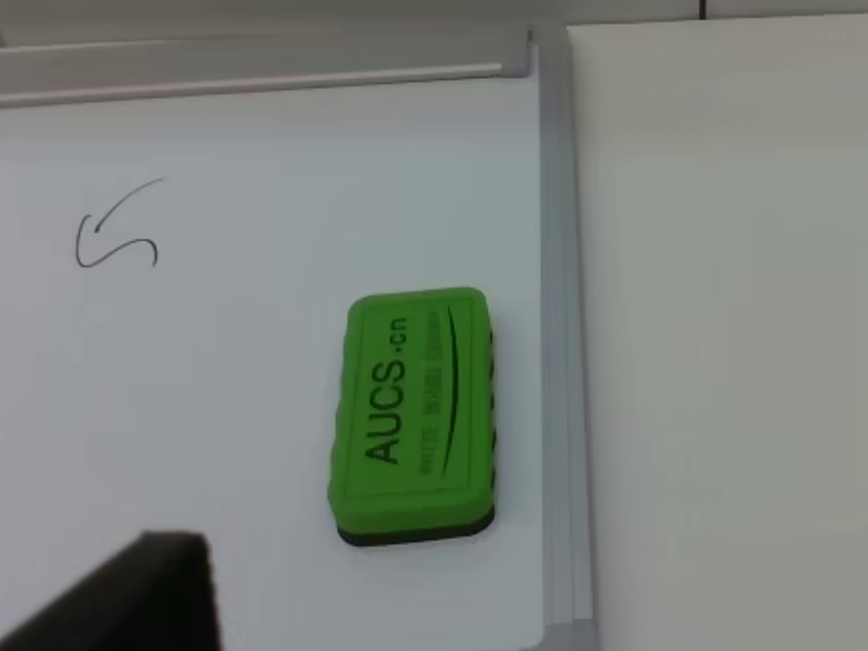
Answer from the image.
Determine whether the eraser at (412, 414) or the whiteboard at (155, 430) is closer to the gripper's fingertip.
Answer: the eraser
